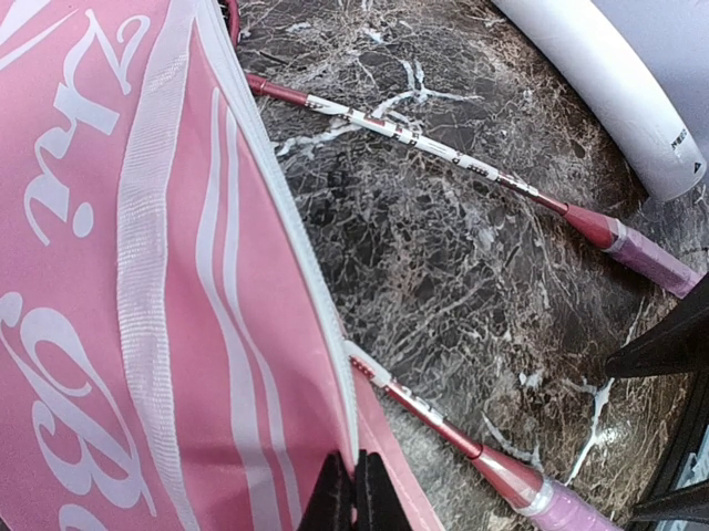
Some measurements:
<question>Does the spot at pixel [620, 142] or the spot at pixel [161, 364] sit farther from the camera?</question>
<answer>spot at pixel [620, 142]</answer>
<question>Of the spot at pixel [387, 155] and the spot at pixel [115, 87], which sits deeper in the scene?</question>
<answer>spot at pixel [387, 155]</answer>
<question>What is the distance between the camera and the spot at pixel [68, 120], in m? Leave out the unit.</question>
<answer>0.123</answer>
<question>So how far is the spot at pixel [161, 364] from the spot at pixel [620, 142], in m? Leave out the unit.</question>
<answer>0.345</answer>
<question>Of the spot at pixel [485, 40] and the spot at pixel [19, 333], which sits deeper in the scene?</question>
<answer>spot at pixel [485, 40]</answer>
